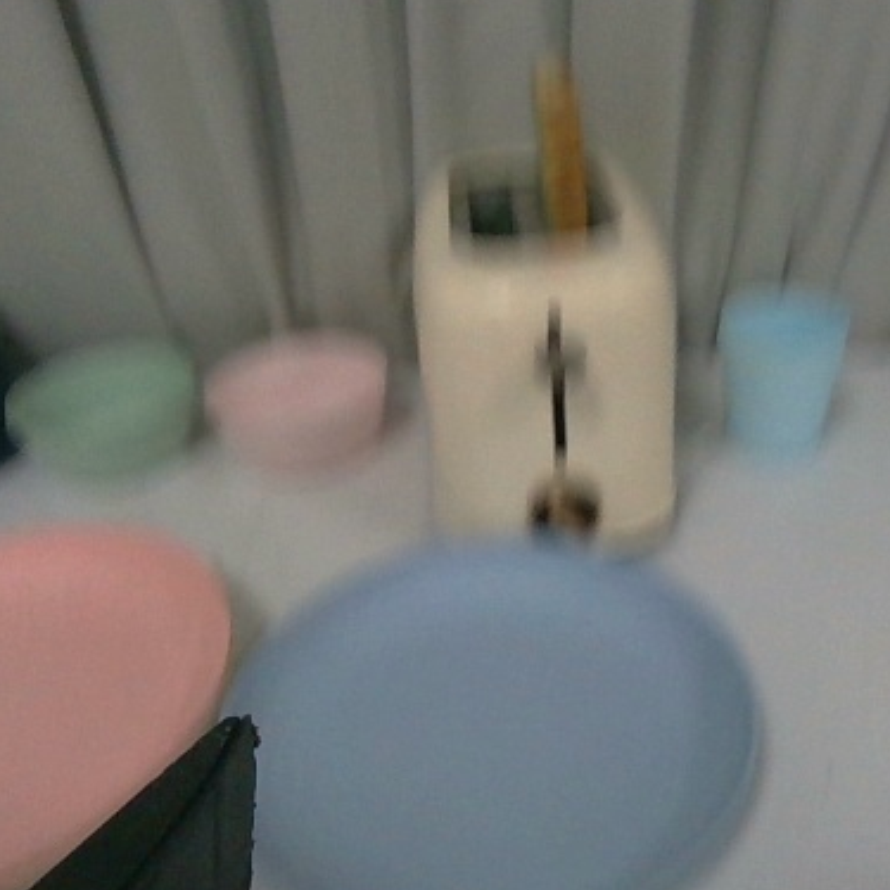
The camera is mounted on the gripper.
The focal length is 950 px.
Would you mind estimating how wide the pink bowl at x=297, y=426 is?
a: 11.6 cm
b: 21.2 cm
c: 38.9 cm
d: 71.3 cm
a
